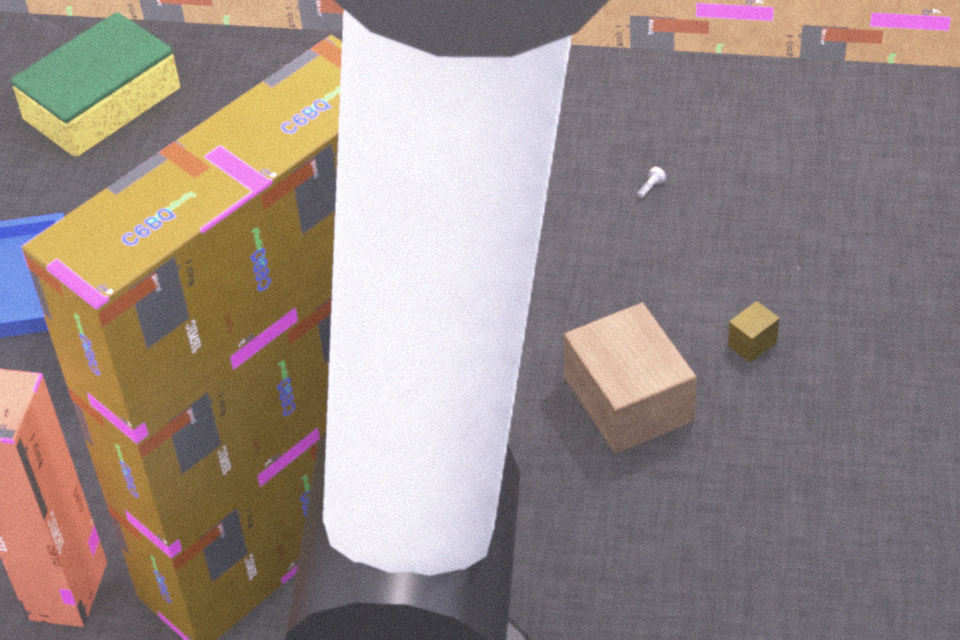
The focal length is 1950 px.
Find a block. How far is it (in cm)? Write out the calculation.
Position in the image: (629, 377)
Edges: (594, 322), (666, 432)
Size in pixels = sqrt((666 - 594)^2 + (432 - 322)^2) = 131 px
True size: about 8.1 cm
Depth = focal length * true size / size in pixels = 1950 * 8.1 / 131 = 120.6 cm
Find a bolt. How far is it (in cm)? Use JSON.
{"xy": [654, 178], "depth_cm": 135.1}
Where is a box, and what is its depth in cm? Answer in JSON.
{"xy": [207, 343], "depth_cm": 97.6}
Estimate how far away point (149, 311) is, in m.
0.929
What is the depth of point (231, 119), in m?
0.976
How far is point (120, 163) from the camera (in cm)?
140.0
